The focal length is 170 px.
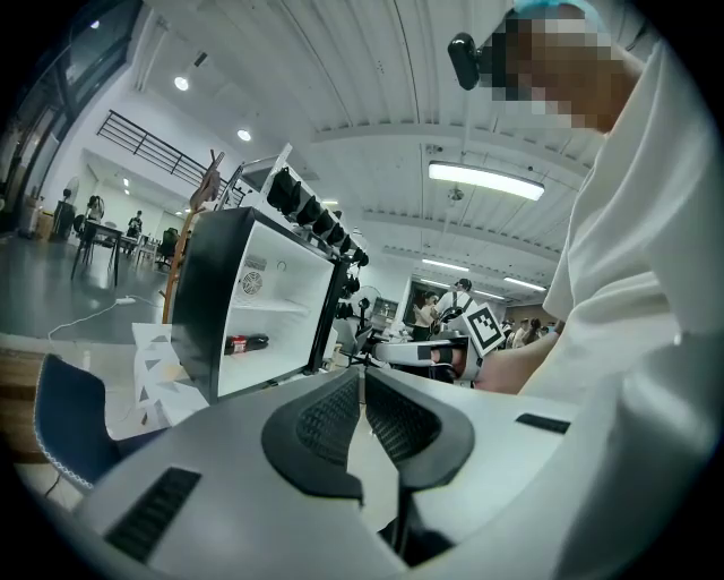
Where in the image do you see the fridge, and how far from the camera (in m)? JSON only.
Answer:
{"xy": [243, 305], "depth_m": 0.376}

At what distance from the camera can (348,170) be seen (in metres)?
2.237

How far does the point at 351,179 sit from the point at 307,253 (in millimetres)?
2544

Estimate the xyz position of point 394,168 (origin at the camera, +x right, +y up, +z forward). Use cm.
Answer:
(44.2, 161.4, 198.1)

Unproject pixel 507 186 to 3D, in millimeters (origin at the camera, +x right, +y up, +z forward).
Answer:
(1381, 973, 1174)

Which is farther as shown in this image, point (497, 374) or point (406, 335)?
point (406, 335)

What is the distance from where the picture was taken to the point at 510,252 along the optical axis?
9.539 ft

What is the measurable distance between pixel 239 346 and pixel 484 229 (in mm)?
3658

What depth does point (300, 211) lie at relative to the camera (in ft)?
4.009

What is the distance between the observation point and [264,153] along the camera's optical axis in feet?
7.007

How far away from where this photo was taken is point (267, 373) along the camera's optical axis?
1.539ft

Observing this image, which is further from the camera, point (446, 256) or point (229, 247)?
point (446, 256)

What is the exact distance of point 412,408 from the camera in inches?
2.68

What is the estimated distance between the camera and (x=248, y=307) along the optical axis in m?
0.378

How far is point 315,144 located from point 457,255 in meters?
3.878

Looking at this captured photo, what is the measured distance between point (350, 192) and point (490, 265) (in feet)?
13.003

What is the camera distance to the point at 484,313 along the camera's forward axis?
0.224 metres

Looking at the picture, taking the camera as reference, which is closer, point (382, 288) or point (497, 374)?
point (497, 374)
